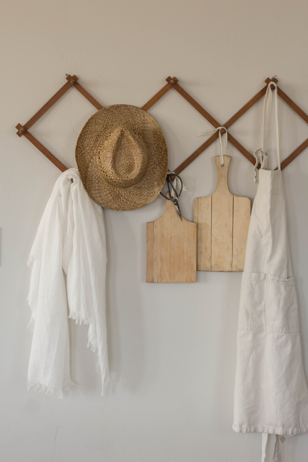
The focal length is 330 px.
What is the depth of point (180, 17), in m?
1.152
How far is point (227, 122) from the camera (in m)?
1.159
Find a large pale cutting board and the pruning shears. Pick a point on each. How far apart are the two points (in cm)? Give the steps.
Large pale cutting board: pixel (222, 226), depth: about 115.3 cm
Pruning shears: pixel (173, 192), depth: about 114.3 cm
Gap in the image plane: about 20.7 cm
Depth gap = 115.3 - 114.3 = 1.0 cm
Distance = sqrt(gap in the image plane^2 + depth gap^2) = sqrt(20.7^2 + 1.0^2) = 20.7 cm
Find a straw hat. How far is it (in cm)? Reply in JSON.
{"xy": [122, 158], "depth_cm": 106.7}
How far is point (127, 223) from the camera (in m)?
1.170
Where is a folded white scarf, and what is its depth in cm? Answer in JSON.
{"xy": [85, 284], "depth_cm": 108.2}
